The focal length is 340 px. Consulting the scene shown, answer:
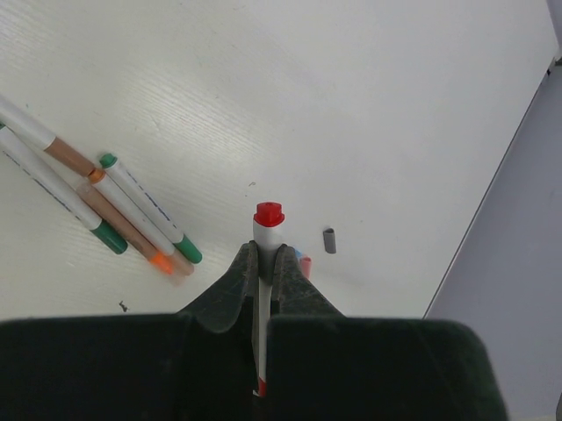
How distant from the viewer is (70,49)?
22.3 cm

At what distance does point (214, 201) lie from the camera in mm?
317

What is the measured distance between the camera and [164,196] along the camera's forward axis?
0.29 meters

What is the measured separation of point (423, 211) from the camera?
1.722 ft

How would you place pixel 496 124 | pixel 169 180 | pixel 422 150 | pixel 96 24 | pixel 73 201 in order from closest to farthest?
1. pixel 96 24
2. pixel 73 201
3. pixel 169 180
4. pixel 422 150
5. pixel 496 124

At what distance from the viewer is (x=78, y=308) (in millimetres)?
276

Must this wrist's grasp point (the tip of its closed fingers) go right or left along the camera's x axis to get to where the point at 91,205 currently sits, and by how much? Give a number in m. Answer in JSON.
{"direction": "left", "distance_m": 0.136}

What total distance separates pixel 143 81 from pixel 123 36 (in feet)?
0.10

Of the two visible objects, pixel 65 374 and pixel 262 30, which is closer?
pixel 65 374

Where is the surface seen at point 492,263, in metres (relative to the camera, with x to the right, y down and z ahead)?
(0.392, 0.090, 0.639)

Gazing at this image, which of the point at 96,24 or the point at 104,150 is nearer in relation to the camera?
the point at 96,24

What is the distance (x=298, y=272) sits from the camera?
109 mm

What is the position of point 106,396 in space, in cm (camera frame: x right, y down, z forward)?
(-1.5, 1.6, 2.9)

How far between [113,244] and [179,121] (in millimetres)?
111

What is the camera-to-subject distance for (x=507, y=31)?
1.667ft

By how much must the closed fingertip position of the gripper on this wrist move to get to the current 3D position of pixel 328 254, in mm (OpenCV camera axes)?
(62, 33, 280)

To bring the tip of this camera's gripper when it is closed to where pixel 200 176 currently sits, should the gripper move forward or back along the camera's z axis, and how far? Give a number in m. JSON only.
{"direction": "forward", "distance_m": 0.153}

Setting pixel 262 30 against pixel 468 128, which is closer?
pixel 262 30

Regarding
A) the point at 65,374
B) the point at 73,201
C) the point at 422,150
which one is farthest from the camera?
the point at 422,150

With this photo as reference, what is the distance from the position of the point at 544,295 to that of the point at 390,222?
1.072ft

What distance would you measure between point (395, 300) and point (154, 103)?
466 millimetres

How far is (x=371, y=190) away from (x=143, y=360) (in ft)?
1.40

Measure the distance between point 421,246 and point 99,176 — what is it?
18.73 inches

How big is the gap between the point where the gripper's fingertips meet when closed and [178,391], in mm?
112

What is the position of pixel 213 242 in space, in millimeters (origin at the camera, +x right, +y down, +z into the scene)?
(-67, 26, 329)

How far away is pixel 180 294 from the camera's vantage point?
32.6 centimetres

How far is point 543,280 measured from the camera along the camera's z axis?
57.9 cm
